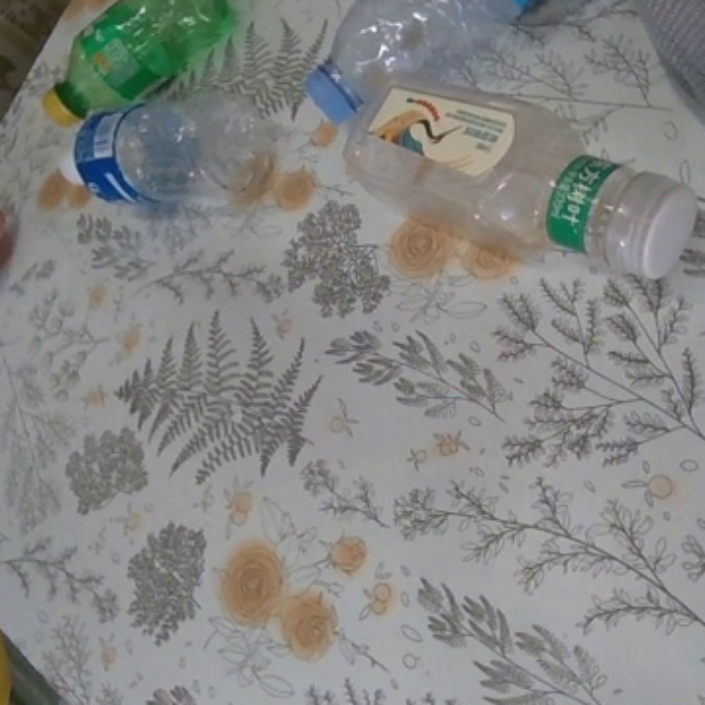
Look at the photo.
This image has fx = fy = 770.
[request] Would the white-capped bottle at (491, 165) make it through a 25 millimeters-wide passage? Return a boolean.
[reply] False
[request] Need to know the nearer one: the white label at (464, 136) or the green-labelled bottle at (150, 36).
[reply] The white label
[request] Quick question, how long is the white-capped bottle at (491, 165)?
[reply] 165 millimeters
